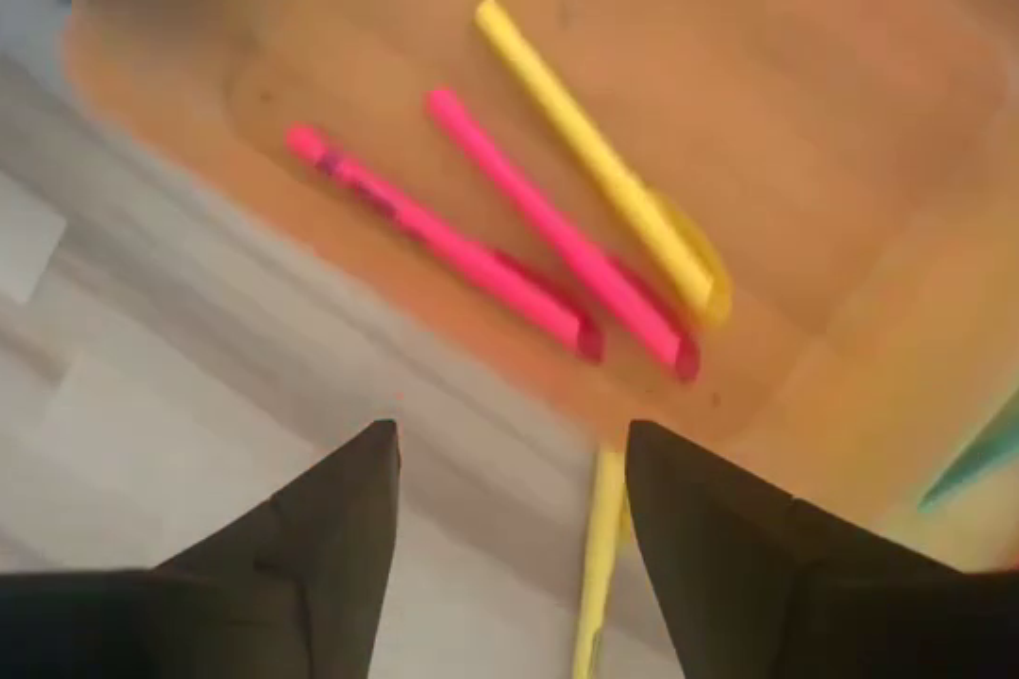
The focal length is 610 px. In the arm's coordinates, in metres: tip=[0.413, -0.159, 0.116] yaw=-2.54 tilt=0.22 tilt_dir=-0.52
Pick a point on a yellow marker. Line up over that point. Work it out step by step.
Yellow marker: at (606, 166)
Spot straight below the gripper: (517, 338)
Gap right in the image ≈ 0.029 m
Gap up in the image ≈ 0.062 m
Image right, in the arm's axes = (cos(yaw), sin(yaw)) = (cos(-2.54), sin(-2.54)) = (-0.824, -0.566)
Image up, in the arm's axes = (-sin(yaw), cos(yaw)) = (0.566, -0.824)
Move = gap right × image right + gap up × image up = 0.029 × (-0.824, -0.566) + 0.062 × (0.566, -0.824) = (0.011, -0.068) m
Target = tip + move = (0.413, -0.159) + (0.011, -0.068) = (0.424, -0.227) m
Distance to move = √(0.011² + (-0.068)²) = 0.069 m
Lined up before moving (within 0.02 m)? 0.069 ≥ 0.02, so no
